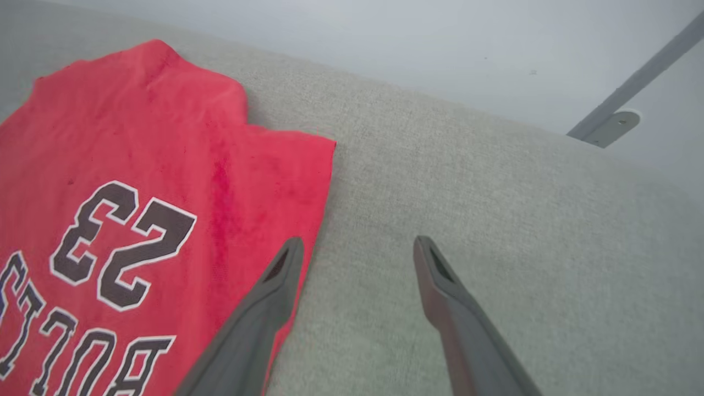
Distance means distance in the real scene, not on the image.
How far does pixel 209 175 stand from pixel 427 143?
0.647ft

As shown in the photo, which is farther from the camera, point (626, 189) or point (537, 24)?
point (537, 24)

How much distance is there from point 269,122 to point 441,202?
181 millimetres

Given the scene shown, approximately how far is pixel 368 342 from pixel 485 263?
0.351 feet

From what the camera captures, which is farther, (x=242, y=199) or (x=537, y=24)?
(x=537, y=24)

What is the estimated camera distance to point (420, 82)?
1.369ft

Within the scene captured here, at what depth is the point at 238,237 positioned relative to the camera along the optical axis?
21.0cm

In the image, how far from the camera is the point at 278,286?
3.33 inches

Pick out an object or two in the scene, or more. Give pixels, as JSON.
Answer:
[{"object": "garment", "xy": [137, 137]}]

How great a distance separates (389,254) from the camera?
0.210 meters

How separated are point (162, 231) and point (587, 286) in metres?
0.334

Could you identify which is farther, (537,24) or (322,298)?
(537,24)

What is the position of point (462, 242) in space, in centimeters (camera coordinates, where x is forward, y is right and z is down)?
(21.4, 8.6, 1.9)

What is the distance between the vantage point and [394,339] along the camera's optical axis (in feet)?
0.617

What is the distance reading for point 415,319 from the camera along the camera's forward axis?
0.631ft

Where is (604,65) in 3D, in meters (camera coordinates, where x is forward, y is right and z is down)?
(0.307, 0.298, -0.182)

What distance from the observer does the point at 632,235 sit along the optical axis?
218mm

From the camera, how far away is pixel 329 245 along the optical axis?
214 millimetres
